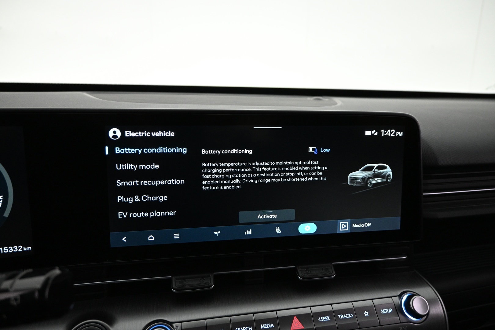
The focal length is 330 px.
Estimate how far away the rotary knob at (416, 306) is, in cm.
32.3
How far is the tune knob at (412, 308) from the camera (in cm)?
32.3
